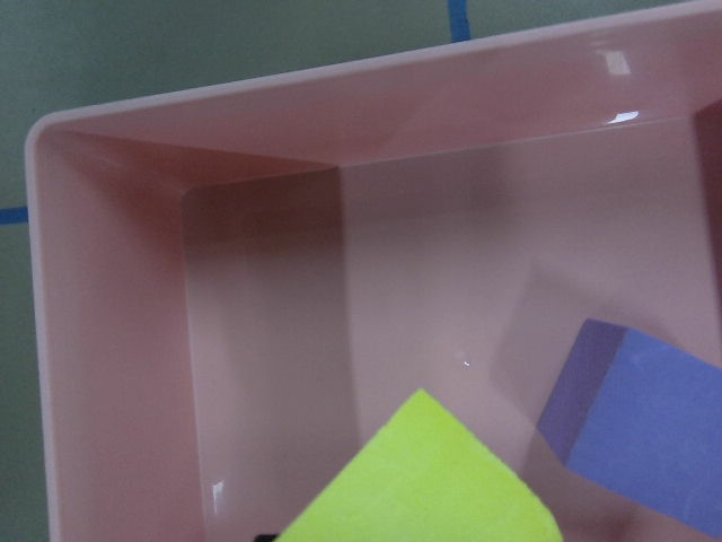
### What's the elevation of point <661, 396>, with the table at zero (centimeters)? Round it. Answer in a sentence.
It's 7 cm up.

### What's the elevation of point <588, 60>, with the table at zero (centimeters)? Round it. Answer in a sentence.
It's 8 cm up.

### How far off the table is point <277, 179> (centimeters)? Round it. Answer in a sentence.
It's 0 cm up.

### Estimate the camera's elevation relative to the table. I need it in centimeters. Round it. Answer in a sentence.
It's 28 cm up.

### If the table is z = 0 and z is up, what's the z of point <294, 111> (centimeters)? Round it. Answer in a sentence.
Its height is 7 cm.

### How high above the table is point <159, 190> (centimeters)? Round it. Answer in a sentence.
It's 2 cm up.

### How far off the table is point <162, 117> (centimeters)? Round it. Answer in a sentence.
It's 9 cm up.

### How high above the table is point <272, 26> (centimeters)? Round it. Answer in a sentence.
It's 0 cm up.

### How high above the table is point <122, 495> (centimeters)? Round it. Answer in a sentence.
Its height is 7 cm.

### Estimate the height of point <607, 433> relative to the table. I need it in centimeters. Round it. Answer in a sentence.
It's 7 cm up.

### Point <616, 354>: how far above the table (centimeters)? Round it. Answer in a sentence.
Its height is 7 cm.

